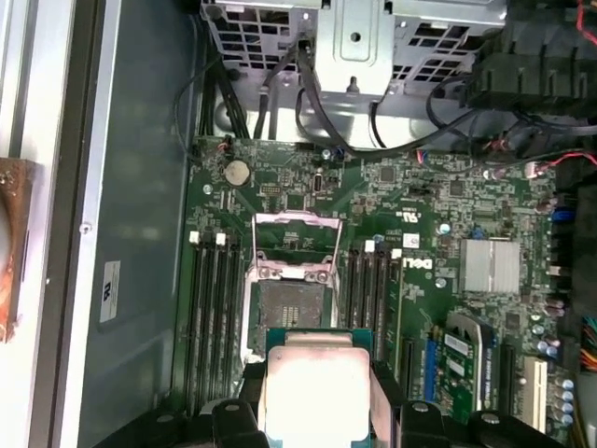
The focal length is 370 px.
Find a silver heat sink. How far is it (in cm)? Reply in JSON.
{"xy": [490, 264], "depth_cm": 29.3}
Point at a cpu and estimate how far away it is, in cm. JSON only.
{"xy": [316, 386], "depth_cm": 14.8}
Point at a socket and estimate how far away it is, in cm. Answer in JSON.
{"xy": [284, 299], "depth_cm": 29.6}
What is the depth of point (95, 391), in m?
0.178
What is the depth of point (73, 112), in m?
0.152
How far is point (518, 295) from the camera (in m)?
0.301
